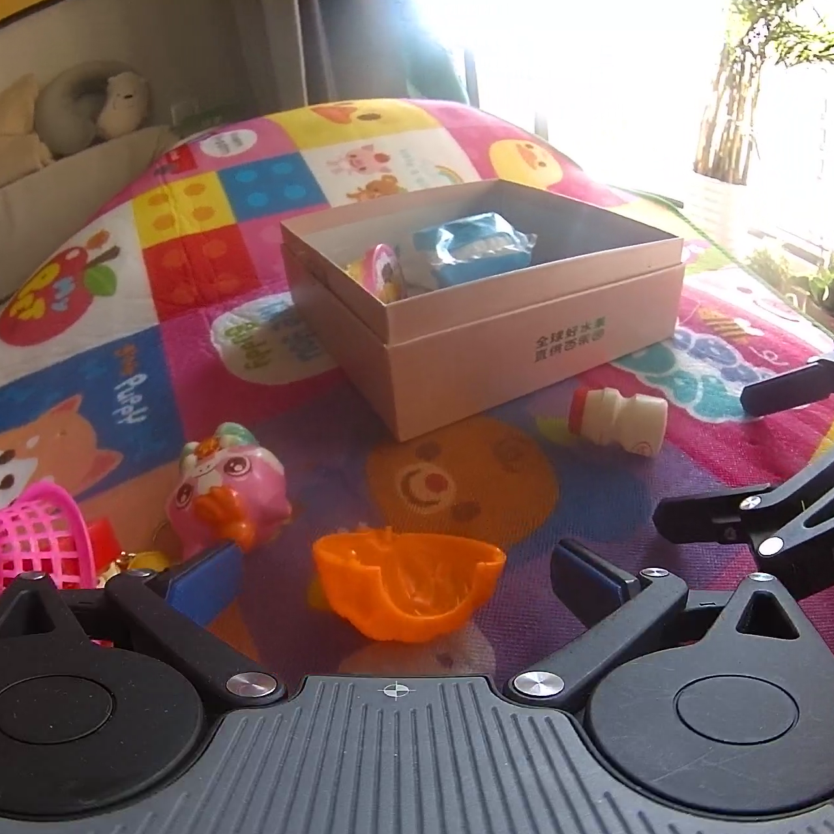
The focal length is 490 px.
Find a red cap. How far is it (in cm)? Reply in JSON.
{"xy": [578, 411], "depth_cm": 20.4}
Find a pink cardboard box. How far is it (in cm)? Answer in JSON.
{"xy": [529, 345], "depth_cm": 22.3}
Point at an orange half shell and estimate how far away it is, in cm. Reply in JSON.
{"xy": [405, 590], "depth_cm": 13.6}
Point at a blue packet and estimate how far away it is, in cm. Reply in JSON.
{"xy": [475, 245], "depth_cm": 28.3}
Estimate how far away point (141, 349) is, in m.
0.345
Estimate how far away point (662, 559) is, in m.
0.158
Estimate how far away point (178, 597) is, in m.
0.098
